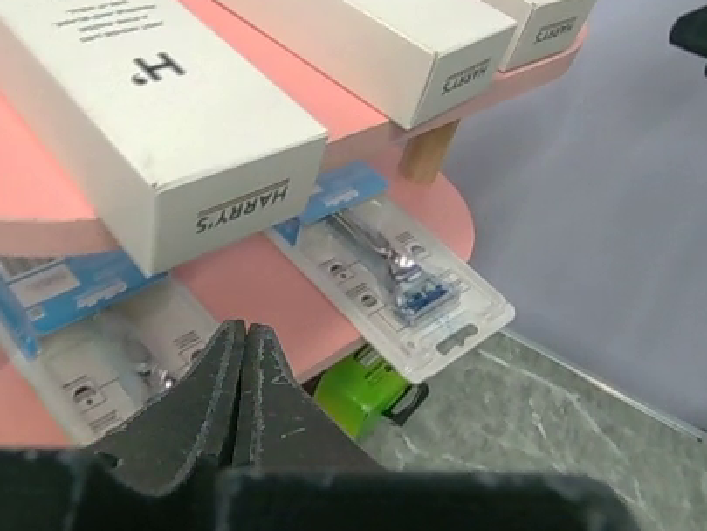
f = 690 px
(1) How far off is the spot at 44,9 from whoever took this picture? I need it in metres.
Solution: around 0.198 metres
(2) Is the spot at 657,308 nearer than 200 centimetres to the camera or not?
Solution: yes
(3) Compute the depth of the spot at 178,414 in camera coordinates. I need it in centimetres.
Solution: around 9.0 centimetres
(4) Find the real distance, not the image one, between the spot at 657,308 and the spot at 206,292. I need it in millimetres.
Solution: around 474 millimetres
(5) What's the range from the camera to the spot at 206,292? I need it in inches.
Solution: around 15.6 inches
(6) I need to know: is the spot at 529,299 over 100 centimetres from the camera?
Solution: no
